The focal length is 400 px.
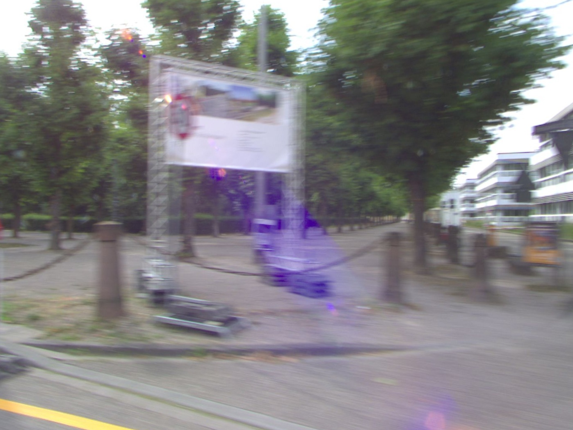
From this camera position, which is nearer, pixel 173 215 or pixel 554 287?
pixel 554 287

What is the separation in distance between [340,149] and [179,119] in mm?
5351

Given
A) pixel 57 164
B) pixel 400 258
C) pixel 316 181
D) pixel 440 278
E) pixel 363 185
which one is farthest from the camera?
pixel 363 185

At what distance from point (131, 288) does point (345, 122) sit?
19.5 feet

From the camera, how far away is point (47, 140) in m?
14.9

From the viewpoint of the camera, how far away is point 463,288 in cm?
827

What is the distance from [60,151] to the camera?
15546 mm

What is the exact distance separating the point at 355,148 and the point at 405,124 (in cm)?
194

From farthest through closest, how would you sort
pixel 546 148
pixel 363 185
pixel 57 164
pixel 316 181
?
pixel 546 148 → pixel 363 185 → pixel 316 181 → pixel 57 164

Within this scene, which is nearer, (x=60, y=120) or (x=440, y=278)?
(x=440, y=278)

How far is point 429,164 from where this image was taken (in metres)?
9.74

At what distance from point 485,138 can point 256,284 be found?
5.54 metres

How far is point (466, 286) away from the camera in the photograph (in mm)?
8572

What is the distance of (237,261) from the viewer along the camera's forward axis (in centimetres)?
1222

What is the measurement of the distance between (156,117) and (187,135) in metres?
1.60

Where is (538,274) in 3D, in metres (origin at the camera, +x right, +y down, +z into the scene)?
(6.39, 1.46, 10.51)

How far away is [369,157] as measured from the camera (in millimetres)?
10216

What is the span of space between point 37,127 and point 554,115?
144ft

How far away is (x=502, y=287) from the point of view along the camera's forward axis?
29.3 ft

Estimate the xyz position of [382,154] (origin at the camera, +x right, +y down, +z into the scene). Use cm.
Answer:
(228, -141, 980)

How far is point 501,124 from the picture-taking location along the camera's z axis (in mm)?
7972

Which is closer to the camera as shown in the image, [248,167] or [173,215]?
[248,167]

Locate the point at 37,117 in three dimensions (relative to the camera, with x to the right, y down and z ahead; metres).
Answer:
(-8.81, -3.34, 13.89)
